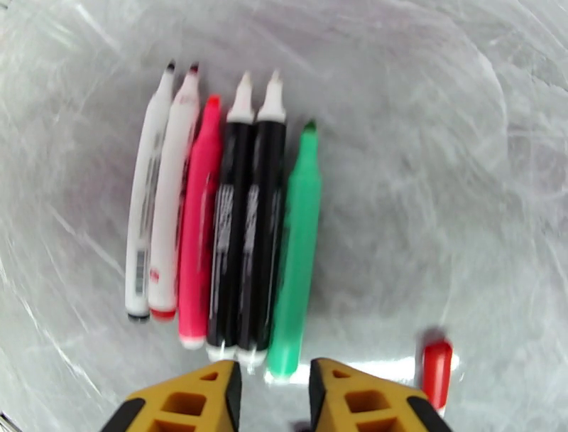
Input: Sideways move to line up with the red plastic cap at (437, 357), please. Roughly is fine.
Output: 8 cm right
Input: gripper to the green pen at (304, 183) move?? left right up down fwd back
Roughly is fine.
Output: 1 cm right, 4 cm up and 6 cm forward
Input: As viewed from the wrist camera, by how much is the red plastic cap at (437, 357) above or below the gripper's line? Roughly is fine.
Output: 3 cm down
